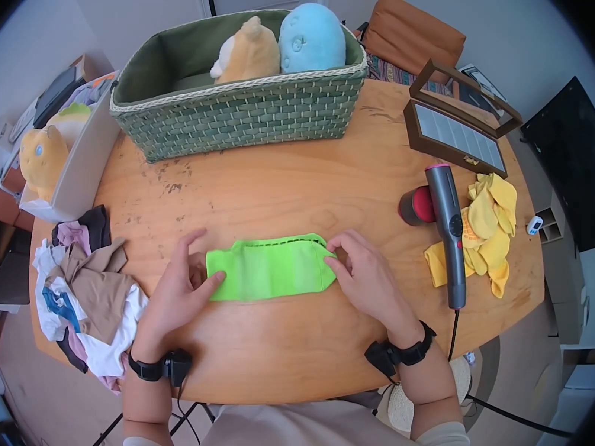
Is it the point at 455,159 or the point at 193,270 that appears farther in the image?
the point at 455,159

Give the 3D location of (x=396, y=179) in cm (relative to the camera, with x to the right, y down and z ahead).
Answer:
(19.0, -8.3, 40.2)

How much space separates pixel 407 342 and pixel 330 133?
36.2 centimetres

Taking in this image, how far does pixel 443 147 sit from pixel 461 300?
30.9cm

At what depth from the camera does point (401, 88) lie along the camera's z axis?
502 mm

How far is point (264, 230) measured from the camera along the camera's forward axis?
1.187 ft

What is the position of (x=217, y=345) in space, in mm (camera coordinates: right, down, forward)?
(-125, 193, 306)

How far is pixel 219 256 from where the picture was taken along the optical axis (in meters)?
0.306

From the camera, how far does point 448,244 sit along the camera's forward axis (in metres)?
0.312

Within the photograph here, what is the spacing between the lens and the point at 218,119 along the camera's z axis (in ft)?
1.025

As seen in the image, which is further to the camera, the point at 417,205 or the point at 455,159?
the point at 455,159

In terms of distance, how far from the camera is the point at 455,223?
0.301 metres

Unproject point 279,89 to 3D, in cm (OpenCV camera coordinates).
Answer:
(-2.2, -18.5, 27.5)

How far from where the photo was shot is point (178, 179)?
37.8 cm

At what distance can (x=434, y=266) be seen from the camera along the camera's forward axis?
1.156ft

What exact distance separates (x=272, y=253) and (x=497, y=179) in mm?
502

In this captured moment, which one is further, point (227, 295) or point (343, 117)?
point (343, 117)

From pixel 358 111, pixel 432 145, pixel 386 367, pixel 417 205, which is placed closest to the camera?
pixel 386 367

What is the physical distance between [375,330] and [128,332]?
42.7 centimetres

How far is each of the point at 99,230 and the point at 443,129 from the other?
2.518ft

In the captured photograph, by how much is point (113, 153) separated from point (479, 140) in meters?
0.909

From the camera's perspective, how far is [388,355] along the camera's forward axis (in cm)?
27.6

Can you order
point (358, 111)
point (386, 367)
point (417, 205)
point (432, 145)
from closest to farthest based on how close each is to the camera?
point (386, 367)
point (417, 205)
point (432, 145)
point (358, 111)
